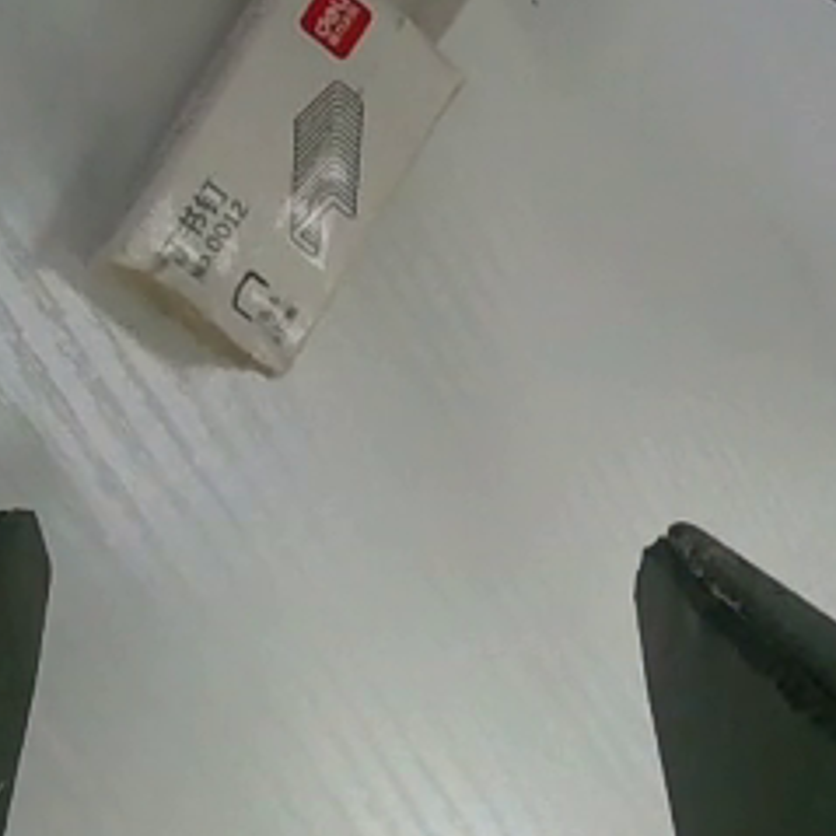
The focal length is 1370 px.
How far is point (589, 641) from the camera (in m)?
0.251
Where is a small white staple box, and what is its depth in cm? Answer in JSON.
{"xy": [295, 138], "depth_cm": 19.0}
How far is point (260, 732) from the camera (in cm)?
21.1
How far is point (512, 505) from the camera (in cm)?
23.8
